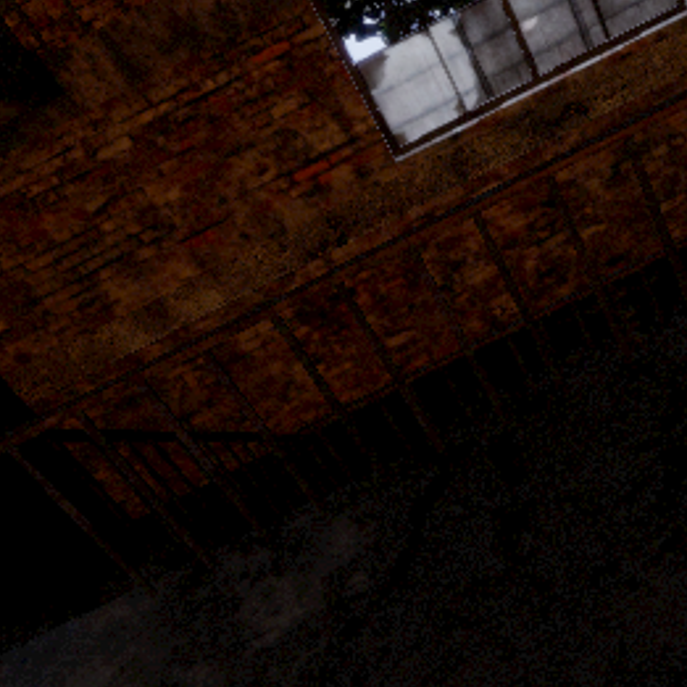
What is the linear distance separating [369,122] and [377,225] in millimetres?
818

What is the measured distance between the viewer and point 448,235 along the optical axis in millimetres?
7056

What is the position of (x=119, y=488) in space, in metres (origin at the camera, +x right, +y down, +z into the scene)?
(-1.90, 1.32, 8.16)

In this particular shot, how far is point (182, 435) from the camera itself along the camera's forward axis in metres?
3.12

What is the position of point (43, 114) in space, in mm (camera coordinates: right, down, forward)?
(-1563, -1250, 5185)

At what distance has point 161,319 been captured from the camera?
7446mm

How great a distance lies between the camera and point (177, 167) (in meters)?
6.90

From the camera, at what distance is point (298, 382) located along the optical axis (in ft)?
25.2

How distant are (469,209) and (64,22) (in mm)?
4747

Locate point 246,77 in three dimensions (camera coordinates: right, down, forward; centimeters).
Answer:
(-63, -195, 660)

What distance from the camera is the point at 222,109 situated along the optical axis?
6.70 meters

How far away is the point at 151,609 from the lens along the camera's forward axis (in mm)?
3360

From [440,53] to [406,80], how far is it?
3.62 ft

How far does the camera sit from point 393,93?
73.4 ft

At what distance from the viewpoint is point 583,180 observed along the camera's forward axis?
22.3 feet
